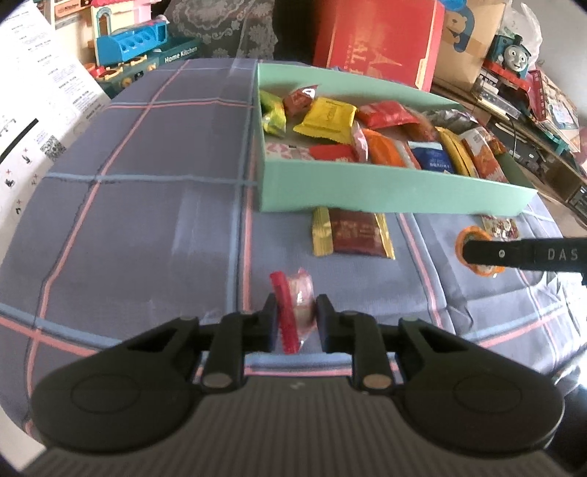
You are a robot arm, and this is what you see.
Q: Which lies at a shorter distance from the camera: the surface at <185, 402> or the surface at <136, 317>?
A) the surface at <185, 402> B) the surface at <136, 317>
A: A
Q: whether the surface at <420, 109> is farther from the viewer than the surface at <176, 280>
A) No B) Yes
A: B
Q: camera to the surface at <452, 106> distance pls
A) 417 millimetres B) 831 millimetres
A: A
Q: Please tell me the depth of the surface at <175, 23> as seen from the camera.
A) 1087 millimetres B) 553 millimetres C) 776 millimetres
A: C
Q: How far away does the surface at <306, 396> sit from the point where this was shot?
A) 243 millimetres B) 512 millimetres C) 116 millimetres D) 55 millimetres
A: D
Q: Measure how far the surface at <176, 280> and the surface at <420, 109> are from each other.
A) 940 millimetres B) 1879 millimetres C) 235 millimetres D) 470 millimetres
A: D
